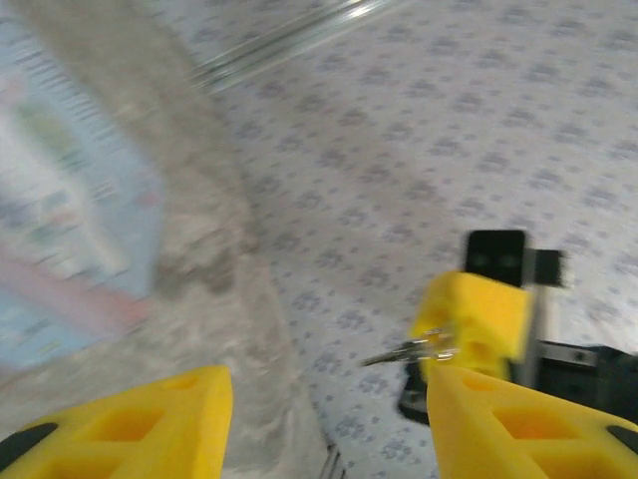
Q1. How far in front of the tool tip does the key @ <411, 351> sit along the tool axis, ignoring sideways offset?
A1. 7.9 cm

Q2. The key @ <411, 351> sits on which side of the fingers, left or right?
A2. right

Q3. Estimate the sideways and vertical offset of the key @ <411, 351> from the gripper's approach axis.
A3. right by 4.0 cm, then down by 5.9 cm

